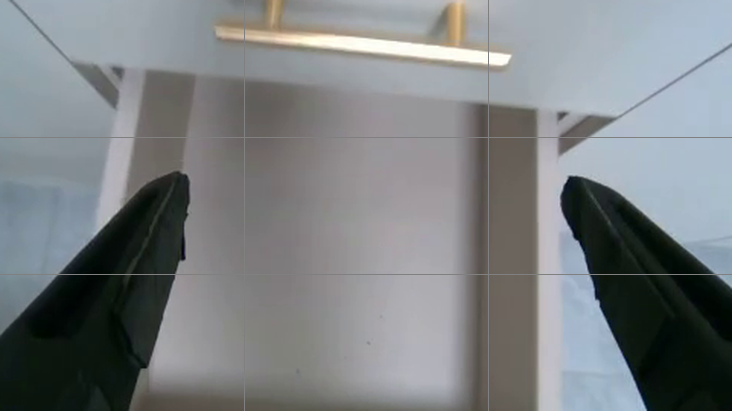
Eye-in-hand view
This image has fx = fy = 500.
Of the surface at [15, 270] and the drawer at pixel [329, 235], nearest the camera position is the drawer at pixel [329, 235].
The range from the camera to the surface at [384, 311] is 52.0 cm.
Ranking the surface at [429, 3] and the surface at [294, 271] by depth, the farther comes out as the surface at [294, 271].
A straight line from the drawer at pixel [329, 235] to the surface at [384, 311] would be 9.8 cm long.
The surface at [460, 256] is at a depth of 52.4 cm.
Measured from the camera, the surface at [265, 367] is 49.8 cm away.
